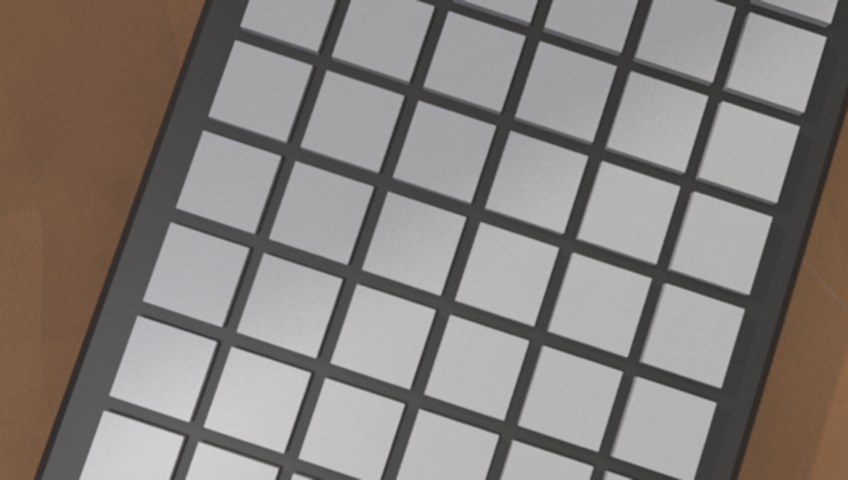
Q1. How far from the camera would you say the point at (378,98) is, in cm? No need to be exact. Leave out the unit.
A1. 24

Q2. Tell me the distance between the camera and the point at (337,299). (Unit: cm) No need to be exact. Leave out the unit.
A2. 24

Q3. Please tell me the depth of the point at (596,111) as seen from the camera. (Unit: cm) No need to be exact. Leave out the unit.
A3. 24

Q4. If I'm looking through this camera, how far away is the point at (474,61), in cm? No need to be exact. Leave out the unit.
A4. 24

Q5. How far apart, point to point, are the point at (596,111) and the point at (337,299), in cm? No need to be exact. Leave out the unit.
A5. 6

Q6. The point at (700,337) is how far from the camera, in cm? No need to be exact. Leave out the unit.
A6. 23

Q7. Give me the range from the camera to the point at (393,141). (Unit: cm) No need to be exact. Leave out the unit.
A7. 24

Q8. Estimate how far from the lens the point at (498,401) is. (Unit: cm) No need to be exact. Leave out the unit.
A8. 23

